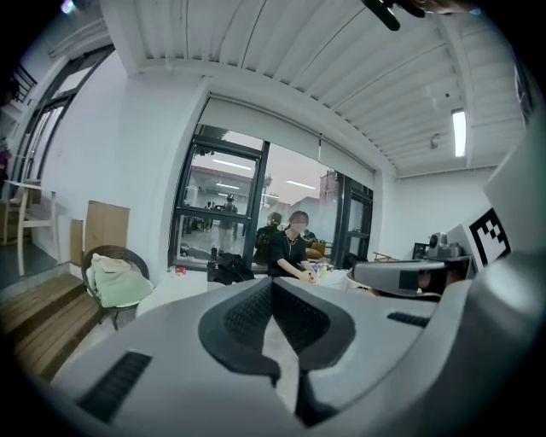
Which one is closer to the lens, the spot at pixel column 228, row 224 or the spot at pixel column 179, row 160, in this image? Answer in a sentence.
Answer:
Looking at the spot at pixel column 228, row 224 and the spot at pixel column 179, row 160, what sits nearer the lens is the spot at pixel column 179, row 160.
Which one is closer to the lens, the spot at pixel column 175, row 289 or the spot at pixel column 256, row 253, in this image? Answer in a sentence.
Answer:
Looking at the spot at pixel column 175, row 289 and the spot at pixel column 256, row 253, what sits nearer the lens is the spot at pixel column 175, row 289.
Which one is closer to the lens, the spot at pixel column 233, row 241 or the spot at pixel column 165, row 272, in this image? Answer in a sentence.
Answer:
Looking at the spot at pixel column 233, row 241 and the spot at pixel column 165, row 272, what sits nearer the lens is the spot at pixel column 165, row 272.
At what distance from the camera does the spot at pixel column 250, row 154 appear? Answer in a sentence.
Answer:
The spot at pixel column 250, row 154 lies at roughly 1.52 meters from the camera.
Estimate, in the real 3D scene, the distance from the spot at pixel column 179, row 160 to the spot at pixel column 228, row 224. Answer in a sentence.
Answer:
The spot at pixel column 179, row 160 and the spot at pixel column 228, row 224 sit about 0.92 meters from each other.
